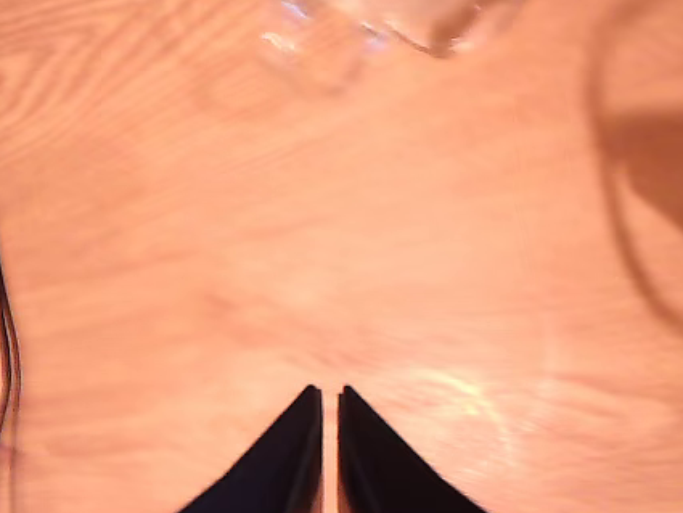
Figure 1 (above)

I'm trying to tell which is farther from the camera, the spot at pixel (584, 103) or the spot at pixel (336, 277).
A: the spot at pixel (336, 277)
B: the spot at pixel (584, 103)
A
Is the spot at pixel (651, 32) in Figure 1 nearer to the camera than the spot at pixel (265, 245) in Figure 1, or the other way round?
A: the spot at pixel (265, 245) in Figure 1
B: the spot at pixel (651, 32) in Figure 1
B
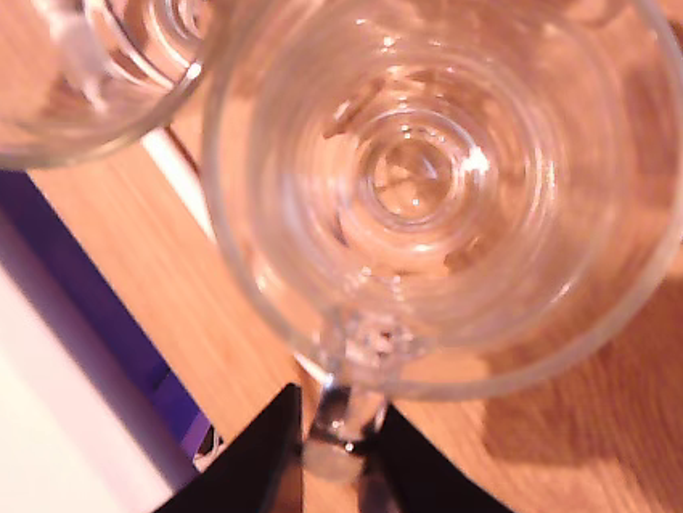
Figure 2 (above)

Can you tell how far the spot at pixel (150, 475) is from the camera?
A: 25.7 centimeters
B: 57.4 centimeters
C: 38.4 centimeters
A
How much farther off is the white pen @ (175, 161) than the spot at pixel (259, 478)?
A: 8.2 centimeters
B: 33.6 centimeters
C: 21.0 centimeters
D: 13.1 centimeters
D
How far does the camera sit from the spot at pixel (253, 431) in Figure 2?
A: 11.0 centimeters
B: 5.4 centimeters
A
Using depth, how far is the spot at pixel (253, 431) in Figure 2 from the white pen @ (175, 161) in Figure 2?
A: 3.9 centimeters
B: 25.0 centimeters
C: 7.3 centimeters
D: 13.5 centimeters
D
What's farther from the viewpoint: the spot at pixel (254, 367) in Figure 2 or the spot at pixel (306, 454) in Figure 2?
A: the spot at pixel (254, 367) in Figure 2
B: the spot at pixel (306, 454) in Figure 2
A
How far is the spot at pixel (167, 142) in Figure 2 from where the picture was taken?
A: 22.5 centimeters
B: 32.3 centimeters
A
